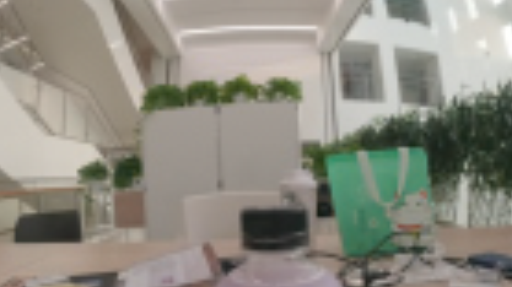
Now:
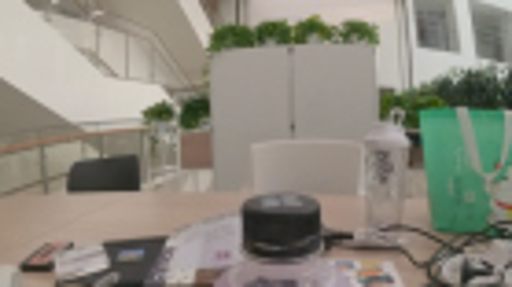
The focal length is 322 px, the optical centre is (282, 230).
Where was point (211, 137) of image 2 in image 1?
[144, 196]
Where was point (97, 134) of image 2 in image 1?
[35, 192]
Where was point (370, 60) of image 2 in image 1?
[293, 116]
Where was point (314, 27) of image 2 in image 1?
[241, 86]
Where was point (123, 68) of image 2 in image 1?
[60, 125]
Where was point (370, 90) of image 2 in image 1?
[293, 144]
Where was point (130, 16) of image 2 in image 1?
[69, 71]
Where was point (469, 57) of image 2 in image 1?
[393, 104]
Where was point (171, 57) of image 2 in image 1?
[105, 115]
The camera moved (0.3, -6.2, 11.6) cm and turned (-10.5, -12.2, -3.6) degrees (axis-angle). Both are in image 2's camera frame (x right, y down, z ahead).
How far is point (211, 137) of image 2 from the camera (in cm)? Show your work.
Same point in image 1: (144, 196)
Lens distortion: too large to triangulate
Estimated depth ≈ 297.3 cm
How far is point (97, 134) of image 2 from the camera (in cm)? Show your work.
Same point in image 1: (35, 192)
Lens distortion: too large to triangulate
Estimated depth ≈ 386.3 cm
